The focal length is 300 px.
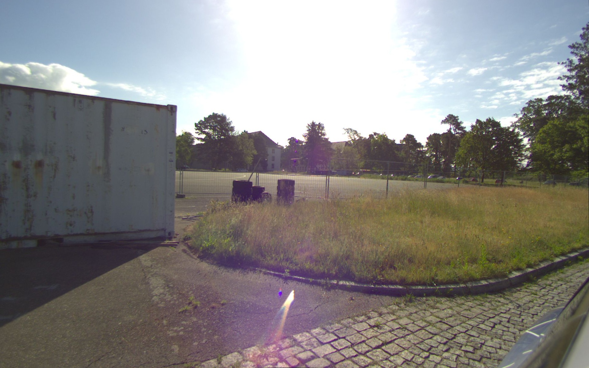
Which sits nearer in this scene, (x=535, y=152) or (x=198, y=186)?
(x=198, y=186)

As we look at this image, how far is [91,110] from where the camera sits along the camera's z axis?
5419 millimetres

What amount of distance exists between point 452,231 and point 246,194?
6356 mm

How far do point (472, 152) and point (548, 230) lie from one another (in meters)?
54.7

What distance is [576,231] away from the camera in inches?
296

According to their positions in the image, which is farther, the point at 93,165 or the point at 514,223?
the point at 514,223

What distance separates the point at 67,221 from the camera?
530 cm

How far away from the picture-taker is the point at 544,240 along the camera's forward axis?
646cm

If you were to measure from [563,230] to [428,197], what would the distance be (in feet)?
12.2

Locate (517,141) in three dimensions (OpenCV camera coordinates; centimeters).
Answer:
(3670, -610, 4915)

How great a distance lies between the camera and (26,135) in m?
4.97

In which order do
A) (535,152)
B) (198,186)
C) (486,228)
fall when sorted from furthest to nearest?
(535,152) → (198,186) → (486,228)

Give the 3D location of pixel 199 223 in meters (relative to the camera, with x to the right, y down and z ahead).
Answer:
(-2.04, 0.94, 6.86)

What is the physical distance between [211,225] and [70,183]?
2537mm

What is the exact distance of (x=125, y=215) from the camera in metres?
5.78

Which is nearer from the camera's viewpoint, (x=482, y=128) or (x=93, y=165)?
(x=93, y=165)

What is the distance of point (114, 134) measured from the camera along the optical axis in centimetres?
564

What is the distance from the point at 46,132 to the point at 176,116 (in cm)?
213

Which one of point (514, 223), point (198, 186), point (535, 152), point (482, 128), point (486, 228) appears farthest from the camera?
point (482, 128)

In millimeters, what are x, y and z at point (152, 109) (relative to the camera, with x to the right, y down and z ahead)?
(-2685, -1337, 5943)

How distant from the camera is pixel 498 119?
174 feet

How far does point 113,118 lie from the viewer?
220 inches

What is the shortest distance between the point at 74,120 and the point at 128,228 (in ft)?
6.77
